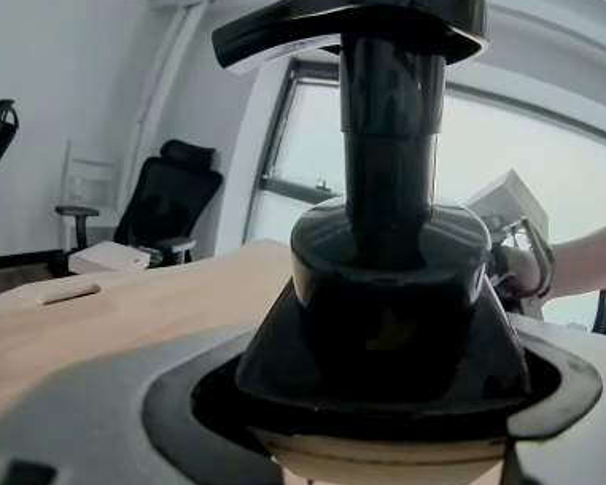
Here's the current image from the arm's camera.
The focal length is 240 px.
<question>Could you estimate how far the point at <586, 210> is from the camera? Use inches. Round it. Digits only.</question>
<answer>31</answer>
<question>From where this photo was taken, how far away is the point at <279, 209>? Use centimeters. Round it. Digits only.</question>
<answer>166</answer>
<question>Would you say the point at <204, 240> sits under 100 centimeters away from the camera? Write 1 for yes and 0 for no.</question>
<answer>0</answer>
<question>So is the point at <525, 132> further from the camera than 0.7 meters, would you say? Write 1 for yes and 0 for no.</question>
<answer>1</answer>
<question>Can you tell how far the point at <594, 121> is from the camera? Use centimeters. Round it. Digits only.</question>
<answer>60</answer>
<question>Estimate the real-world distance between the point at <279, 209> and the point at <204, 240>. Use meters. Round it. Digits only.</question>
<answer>0.52</answer>
